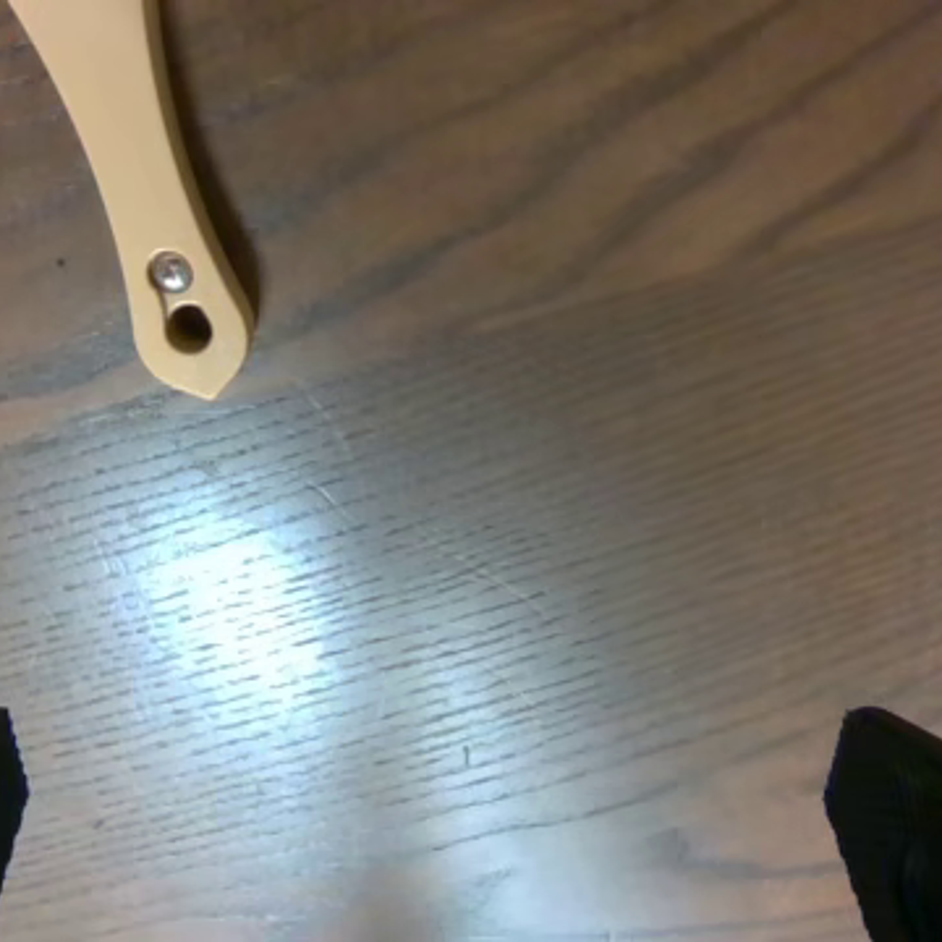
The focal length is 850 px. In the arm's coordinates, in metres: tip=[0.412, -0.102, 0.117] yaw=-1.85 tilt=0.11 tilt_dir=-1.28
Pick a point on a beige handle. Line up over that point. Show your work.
Beige handle: pixel (98, 37)
Spot straight below the gripper: (375, 422)
Error right in the picture ≈ -0.052 m
Error up in the picture ≈ 0.085 m
Picture right, in the arm's axes = (cos(yaw), sin(yaw)) = (cos(-1.85), sin(-1.85)) = (-0.276, -0.961)
Picture up, in the arm's axes = (-sin(yaw), cos(yaw)) = (0.961, -0.276)
Move = error right · picture right + error up · picture up = -0.052 · (-0.276, -0.961) + 0.085 · (0.961, -0.276) = (0.096, 0.027) m
New position = tip + move = (0.412, -0.102) + (0.096, 0.027) = (0.508, -0.075) m
Distance to move = √(0.096² + 0.027²) = 0.100 m
Already lined up (within 0.02 m)? 0.100 ≥ 0.02, so no
